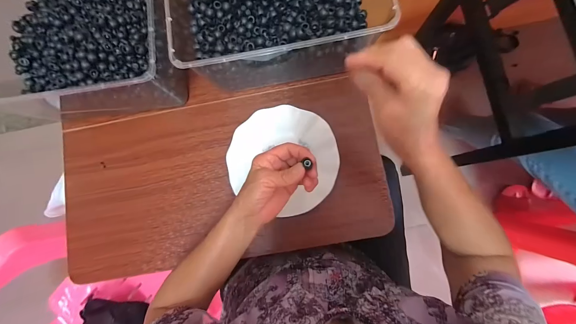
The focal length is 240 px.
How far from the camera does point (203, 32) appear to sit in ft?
1.218

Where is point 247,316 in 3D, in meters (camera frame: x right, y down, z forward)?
(-0.049, 0.187, 0.296)

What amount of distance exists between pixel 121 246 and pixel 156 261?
0.074 meters

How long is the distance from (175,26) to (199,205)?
0.298m

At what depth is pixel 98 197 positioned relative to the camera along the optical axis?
0.449m

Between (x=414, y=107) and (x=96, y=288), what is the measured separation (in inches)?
34.42

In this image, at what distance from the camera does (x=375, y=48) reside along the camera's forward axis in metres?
0.228

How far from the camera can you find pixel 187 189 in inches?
17.76

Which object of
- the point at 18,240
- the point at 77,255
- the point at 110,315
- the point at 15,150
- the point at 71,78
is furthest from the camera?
the point at 15,150

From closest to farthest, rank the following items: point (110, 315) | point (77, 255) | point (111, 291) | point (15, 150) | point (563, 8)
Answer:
point (563, 8) → point (77, 255) → point (110, 315) → point (111, 291) → point (15, 150)

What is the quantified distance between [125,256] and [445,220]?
1.689 feet

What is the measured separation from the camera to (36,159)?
129.5cm

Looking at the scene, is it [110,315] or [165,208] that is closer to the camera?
[165,208]

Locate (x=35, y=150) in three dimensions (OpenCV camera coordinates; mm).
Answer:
(-1302, -59, 1262)

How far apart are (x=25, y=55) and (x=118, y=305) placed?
56.8cm

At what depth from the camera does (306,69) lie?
1.527 feet

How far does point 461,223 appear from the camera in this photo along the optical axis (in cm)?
29.5

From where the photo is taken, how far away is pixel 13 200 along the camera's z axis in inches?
49.05

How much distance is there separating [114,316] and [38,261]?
213mm

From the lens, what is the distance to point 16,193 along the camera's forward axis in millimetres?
1249

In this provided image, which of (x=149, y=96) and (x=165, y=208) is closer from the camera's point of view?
(x=149, y=96)

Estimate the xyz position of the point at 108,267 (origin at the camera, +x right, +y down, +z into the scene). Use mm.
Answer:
(-322, 189, 438)

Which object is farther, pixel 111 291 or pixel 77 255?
pixel 111 291
